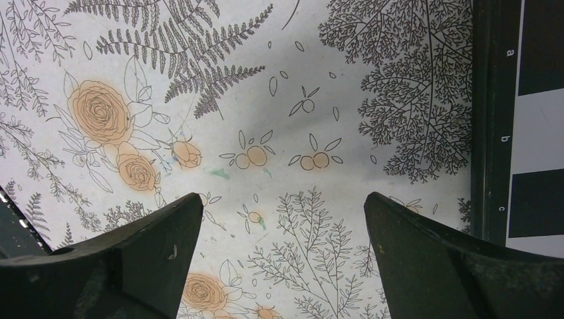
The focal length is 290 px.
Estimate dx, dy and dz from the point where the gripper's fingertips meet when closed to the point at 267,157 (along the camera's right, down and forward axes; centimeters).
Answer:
(-0.9, -2.1, 1.8)

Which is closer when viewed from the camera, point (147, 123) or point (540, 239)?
point (540, 239)

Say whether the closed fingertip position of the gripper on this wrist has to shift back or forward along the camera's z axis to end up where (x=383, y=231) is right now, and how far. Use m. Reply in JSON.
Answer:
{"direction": "back", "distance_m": 0.026}

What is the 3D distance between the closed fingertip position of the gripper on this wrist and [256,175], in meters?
0.030

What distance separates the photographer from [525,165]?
0.412 feet

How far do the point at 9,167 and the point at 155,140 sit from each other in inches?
4.74

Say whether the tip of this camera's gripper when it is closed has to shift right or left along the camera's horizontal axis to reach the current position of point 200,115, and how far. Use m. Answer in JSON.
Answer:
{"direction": "left", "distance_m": 0.047}

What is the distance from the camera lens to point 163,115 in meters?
0.166

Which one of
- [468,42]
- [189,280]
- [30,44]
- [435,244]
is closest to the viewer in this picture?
[435,244]

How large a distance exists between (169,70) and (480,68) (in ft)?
0.484

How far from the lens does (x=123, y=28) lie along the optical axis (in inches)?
5.89

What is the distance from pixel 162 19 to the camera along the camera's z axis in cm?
14.5

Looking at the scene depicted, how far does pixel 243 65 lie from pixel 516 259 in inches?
5.22

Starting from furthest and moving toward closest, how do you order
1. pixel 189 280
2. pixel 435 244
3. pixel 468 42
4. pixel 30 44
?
1. pixel 189 280
2. pixel 30 44
3. pixel 468 42
4. pixel 435 244

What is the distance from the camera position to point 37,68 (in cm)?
16.7

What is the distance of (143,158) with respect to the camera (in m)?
0.180

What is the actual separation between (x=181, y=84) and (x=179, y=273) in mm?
98

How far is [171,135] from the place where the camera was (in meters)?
0.171

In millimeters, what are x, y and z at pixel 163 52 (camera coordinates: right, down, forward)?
(-64, -59, 151)

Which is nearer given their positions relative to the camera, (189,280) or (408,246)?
(408,246)

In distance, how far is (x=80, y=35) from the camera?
15.5cm

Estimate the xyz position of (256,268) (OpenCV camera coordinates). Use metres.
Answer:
(-0.020, 0.074, 0.203)

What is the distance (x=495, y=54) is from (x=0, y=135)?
285mm

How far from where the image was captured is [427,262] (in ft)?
0.281

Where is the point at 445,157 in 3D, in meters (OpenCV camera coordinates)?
(0.085, -0.003, 0.150)
